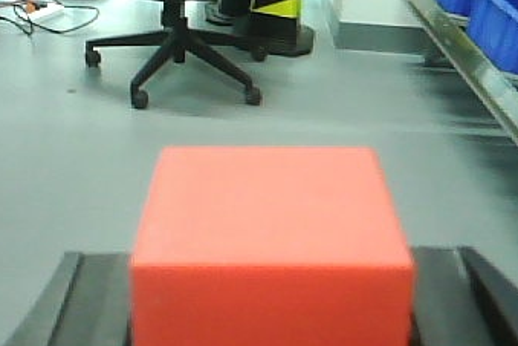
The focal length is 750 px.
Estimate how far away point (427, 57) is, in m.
2.95
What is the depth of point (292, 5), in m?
2.88
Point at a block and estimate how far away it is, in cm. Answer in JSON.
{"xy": [271, 261], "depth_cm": 8.4}
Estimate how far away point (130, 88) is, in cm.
240.8
